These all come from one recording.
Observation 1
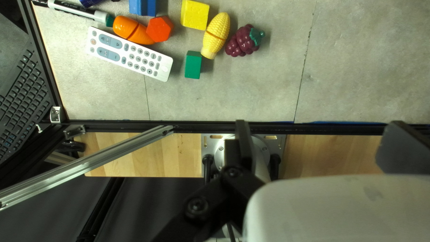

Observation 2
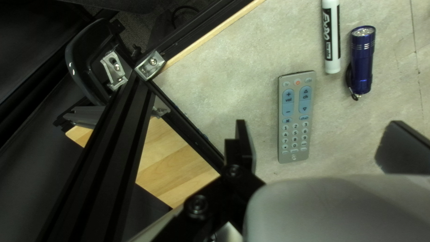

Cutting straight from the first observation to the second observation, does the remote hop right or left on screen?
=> right
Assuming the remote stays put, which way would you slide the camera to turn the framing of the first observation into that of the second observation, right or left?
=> left
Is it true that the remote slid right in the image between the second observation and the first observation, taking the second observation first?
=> no
